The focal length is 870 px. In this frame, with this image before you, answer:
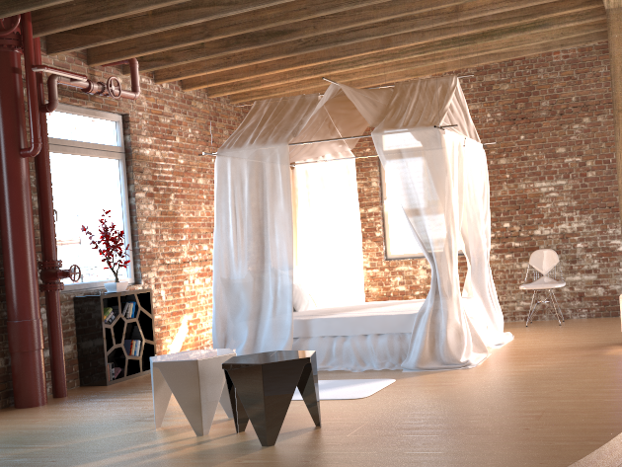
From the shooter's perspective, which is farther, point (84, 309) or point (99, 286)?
point (99, 286)

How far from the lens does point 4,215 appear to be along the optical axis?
741 cm

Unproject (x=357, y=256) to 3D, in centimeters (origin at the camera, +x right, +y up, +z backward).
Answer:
(53, -26, -982)

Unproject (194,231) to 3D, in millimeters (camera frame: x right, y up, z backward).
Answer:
(-1370, 20, -10489)

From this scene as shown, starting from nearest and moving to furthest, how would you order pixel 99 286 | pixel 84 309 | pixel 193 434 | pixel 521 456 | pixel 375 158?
1. pixel 521 456
2. pixel 193 434
3. pixel 84 309
4. pixel 99 286
5. pixel 375 158

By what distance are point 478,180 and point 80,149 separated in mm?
3949

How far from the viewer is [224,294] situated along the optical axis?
27.3 ft

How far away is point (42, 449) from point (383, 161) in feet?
12.3

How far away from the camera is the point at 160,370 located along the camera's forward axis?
18.6ft

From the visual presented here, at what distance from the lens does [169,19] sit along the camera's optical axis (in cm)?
783

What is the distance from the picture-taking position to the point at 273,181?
816 centimetres

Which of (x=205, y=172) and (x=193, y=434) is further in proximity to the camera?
(x=205, y=172)

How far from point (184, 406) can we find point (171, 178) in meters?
4.87

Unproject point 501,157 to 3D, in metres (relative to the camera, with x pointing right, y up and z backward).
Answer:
(2.39, 0.96, -10.84)

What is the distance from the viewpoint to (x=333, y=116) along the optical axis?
9197 mm

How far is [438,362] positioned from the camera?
7448 mm

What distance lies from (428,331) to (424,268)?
12.3 ft

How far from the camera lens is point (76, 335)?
8381mm

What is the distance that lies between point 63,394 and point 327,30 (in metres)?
4.14

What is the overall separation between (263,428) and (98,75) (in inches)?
201

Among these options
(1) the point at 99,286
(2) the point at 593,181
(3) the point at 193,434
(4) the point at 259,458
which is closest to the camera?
(4) the point at 259,458

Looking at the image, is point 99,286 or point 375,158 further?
point 375,158

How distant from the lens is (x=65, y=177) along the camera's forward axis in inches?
338
